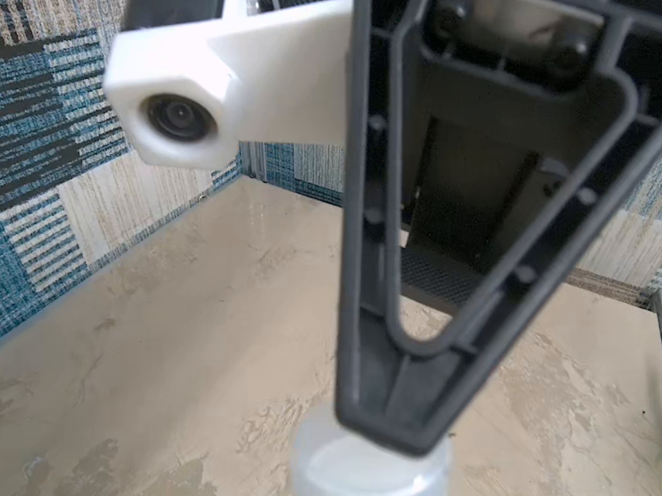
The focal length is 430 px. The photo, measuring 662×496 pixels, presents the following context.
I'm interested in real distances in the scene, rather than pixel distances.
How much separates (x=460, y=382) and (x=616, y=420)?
1.660ft

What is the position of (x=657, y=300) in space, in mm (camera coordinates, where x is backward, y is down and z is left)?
(-607, 74, -493)

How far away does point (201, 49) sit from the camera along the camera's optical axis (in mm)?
126

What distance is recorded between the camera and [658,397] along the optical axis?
46.5 cm

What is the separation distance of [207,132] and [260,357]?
38.3 centimetres

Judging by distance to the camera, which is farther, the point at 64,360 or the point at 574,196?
the point at 64,360

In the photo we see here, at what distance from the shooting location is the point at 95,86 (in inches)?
22.54

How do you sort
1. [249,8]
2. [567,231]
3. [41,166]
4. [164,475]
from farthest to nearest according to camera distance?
[41,166] > [164,475] > [249,8] > [567,231]

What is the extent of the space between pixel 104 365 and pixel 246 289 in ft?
0.591

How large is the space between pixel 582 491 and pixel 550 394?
0.106 m

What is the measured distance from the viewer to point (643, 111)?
0.248 feet

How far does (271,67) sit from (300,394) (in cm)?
38.1

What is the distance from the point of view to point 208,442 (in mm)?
410

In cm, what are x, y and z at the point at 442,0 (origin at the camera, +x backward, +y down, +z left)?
(-8.3, -4.3, -2.1)

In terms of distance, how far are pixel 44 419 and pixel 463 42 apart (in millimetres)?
490

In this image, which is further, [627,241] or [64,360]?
[627,241]

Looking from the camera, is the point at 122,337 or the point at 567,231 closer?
the point at 567,231

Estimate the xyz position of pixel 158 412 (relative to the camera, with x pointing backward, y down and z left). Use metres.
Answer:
(-0.434, 0.154, 0.170)

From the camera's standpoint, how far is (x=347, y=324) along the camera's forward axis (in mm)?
66

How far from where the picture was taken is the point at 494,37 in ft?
0.273

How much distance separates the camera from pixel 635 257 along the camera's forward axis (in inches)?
24.35

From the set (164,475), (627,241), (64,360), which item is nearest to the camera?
(164,475)

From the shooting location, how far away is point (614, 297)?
0.650 m
